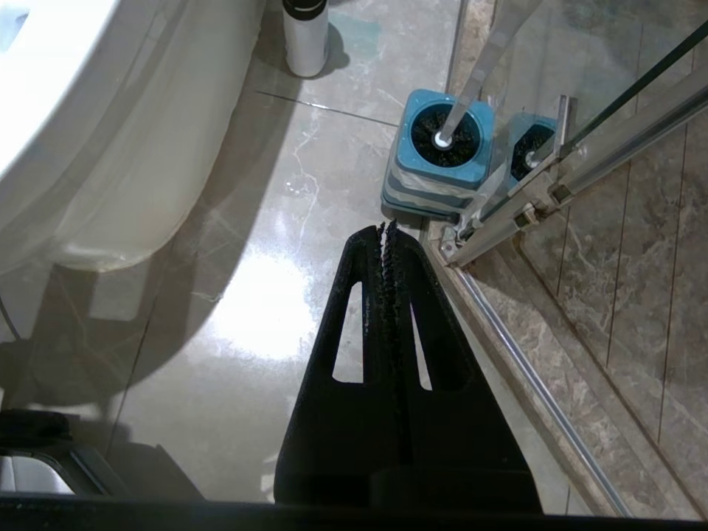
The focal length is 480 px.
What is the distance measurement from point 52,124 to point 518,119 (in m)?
0.384

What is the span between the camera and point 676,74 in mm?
250

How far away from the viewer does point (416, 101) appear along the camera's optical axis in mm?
541

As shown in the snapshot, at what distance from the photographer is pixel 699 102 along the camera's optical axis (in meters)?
0.235

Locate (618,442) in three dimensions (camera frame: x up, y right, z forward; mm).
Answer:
(-224, 335, 611)

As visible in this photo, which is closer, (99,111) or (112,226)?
(99,111)

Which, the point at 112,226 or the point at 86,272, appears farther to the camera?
the point at 86,272

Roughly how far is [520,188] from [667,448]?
1.555ft

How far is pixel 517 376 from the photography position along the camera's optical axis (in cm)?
61.6

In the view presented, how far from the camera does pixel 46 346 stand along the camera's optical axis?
61.6 cm

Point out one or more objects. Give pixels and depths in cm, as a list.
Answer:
- brush (442, 137): 53.7 cm

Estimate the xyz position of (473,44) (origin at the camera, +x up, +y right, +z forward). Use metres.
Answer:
(0.327, 0.175, 0.709)

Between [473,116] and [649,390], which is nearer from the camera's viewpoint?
[473,116]

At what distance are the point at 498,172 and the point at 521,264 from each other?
0.655 feet

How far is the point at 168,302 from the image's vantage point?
0.639 m

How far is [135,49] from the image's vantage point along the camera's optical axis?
0.319 m

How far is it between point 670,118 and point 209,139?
54.1cm

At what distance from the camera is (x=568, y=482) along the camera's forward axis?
2.068 feet
